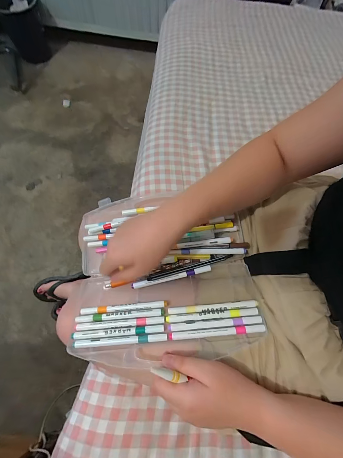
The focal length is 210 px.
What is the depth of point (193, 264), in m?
0.34
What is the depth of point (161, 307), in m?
0.33
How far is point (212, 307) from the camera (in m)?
0.31
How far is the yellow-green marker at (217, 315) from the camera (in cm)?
31.1
